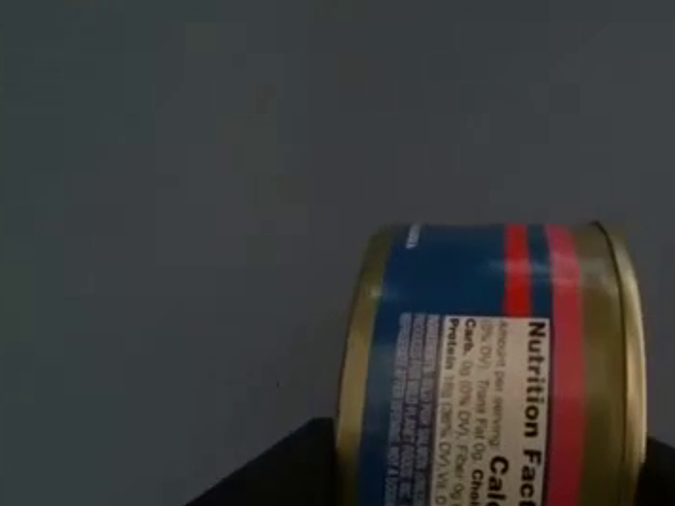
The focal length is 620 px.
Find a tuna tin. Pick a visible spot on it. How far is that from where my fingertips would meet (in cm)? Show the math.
Where the fingertips would meet: pixel (463, 443), depth: about 10.9 cm
Tuna tin: pixel (493, 419), depth: about 8.8 cm
Ahead = object depth - fingertip depth = 8.8 - 10.9 = -2.1 cm
Right of the fingertips: about 0.2 cm
Down from the fingertips: about -0.7 cm
Total distance = sqrt(ahead^2 + right^2 + down^2) = sqrt((-2.1)^2 + 0.2^2 + (-0.7)^2) = 2.2 cm
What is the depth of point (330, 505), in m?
0.095
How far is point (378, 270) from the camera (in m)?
0.101
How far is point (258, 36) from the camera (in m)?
0.192
